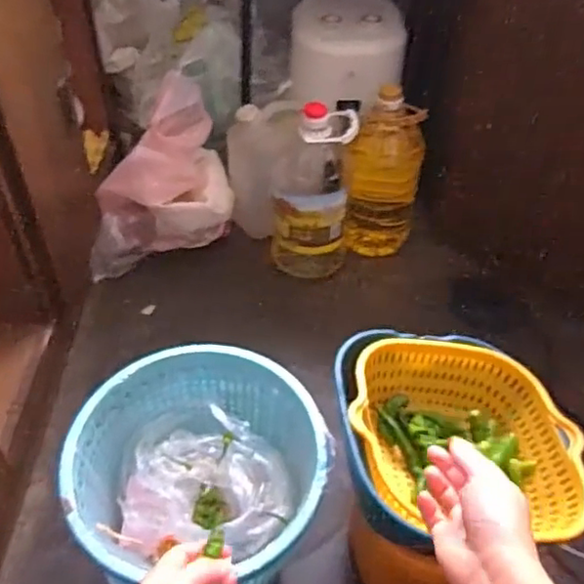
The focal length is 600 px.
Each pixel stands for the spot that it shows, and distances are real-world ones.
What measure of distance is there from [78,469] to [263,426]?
0.235 meters

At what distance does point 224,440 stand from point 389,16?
94.5 centimetres

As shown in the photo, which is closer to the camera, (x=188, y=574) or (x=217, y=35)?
(x=188, y=574)

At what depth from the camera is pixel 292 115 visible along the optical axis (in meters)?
1.155

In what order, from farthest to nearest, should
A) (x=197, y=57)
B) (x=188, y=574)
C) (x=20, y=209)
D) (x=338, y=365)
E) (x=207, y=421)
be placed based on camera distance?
(x=197, y=57)
(x=20, y=209)
(x=207, y=421)
(x=338, y=365)
(x=188, y=574)

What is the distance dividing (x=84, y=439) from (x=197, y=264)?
2.166 ft

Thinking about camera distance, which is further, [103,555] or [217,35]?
[217,35]

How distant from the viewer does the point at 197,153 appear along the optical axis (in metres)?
1.282

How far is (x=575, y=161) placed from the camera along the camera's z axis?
1.044 meters

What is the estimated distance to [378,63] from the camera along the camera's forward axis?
1260mm

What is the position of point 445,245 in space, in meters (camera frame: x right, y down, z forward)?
(0.314, -0.097, 1.256)

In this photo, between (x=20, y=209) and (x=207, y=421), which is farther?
(x=20, y=209)

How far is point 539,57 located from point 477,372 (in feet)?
1.896

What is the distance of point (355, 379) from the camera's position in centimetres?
66.1

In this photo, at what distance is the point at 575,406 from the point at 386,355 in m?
0.520

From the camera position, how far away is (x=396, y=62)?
1.266m

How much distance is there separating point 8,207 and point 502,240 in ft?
2.891

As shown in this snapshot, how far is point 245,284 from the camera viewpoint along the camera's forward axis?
1336 mm

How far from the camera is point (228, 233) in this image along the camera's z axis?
4.291 feet

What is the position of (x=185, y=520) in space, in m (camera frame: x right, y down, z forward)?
(-0.127, 0.266, 0.717)

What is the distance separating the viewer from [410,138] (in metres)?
1.157

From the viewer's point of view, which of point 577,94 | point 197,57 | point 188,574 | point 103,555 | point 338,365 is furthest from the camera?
point 197,57

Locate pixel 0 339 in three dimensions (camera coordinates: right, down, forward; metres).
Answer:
(-0.463, 0.074, 0.941)
